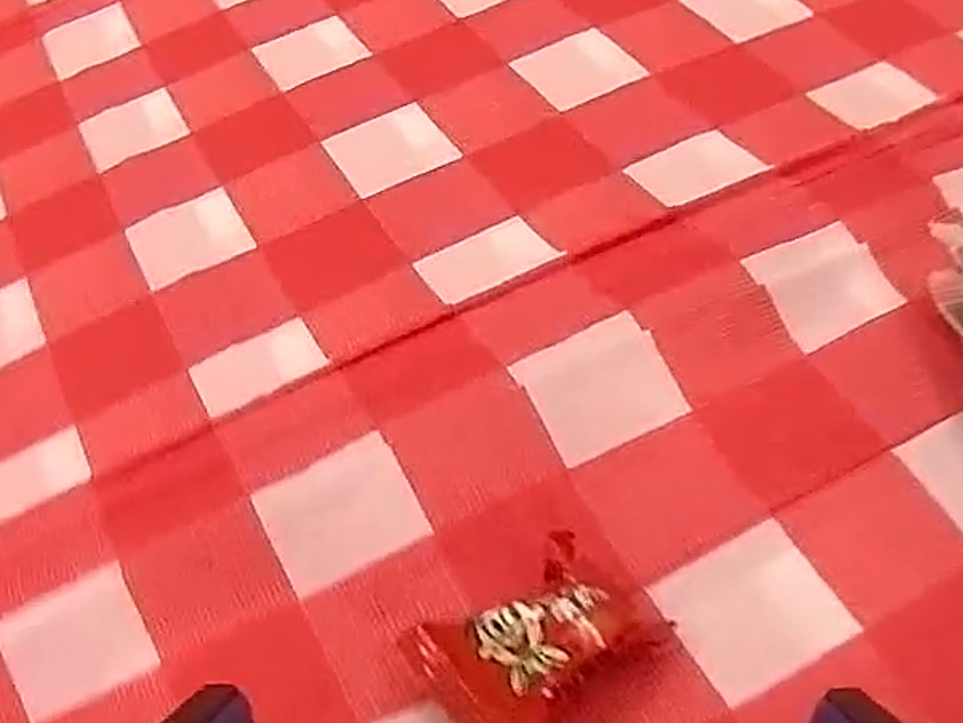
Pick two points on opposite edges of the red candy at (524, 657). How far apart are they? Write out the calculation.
Actual span ≈ 3.5 cm
Endpoints: (450, 717), (615, 585)
Span in pixels = √((615 - 450)² + (717 - 585)²) = 211 px
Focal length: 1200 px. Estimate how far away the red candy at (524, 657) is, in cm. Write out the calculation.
Depth = focal length · actual span / span in pixels = 1200 · 3.5 / 211 = 19.9 cm
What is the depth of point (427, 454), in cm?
22.5
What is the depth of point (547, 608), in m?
0.193
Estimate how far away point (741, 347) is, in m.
0.239
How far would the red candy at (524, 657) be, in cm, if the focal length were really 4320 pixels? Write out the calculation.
Depth = focal length · actual span / span in pixels = 4320 · 3.5 / 211 = 71.7 cm
